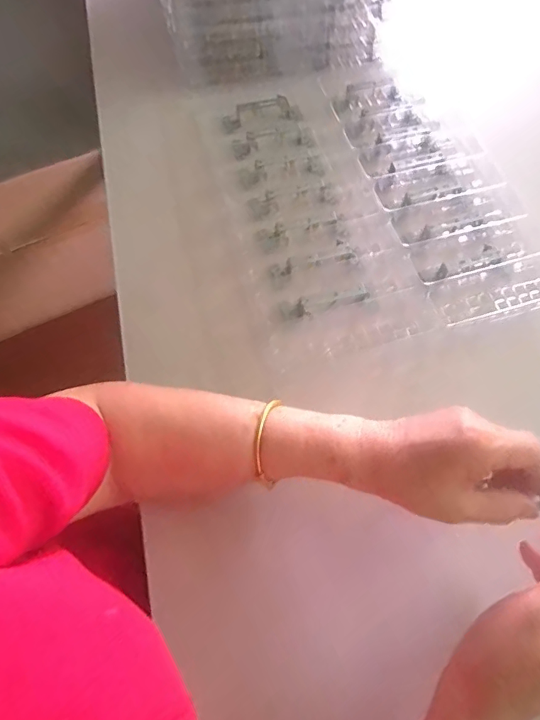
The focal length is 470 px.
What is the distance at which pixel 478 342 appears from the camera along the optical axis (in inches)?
18.74

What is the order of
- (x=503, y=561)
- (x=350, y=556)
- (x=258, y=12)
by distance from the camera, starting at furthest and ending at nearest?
(x=258, y=12) > (x=350, y=556) > (x=503, y=561)

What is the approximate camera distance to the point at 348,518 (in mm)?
434

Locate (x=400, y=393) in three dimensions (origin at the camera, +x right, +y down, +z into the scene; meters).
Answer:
(0.131, 0.033, 0.465)

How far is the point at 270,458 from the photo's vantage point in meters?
0.357

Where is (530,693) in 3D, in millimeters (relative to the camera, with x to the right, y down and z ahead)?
(152, 193, 276)

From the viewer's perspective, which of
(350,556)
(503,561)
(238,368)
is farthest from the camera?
(238,368)

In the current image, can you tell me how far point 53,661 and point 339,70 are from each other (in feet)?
2.415

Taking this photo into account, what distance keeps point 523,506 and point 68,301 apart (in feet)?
2.515

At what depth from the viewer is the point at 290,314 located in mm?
495

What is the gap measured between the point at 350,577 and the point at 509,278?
0.350 meters

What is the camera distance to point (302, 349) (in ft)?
1.593

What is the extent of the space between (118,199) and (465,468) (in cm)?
49.0

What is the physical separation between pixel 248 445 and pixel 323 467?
0.188ft

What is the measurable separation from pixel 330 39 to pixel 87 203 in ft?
1.749

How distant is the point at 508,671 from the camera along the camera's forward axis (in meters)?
0.282

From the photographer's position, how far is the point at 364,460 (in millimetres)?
335

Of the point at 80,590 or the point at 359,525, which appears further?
the point at 359,525

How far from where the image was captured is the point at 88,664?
252 mm

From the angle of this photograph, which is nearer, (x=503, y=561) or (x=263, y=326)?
(x=503, y=561)

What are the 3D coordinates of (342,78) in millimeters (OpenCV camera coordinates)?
(109, -420, 670)

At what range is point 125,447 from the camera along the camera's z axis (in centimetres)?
37.8

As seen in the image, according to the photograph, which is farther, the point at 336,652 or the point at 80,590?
the point at 336,652
